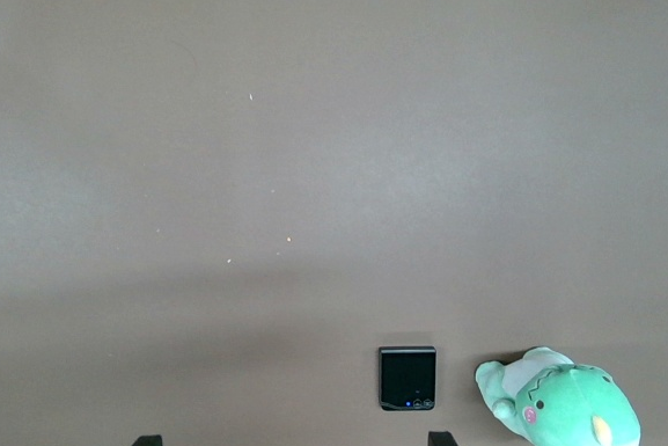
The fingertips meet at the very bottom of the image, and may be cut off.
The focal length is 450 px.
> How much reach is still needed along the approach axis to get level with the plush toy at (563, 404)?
23.9 centimetres along the approach axis.
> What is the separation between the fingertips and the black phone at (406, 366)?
Close to 43.1 centimetres.
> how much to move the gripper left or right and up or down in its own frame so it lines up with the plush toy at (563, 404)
The sideways and vertical offset from the gripper's axis to the plush toy at (563, 404) is 23.4 centimetres right and 8.6 centimetres down.
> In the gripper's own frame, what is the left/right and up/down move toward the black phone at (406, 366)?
Move the gripper 11.9 centimetres right and 10.0 centimetres down.
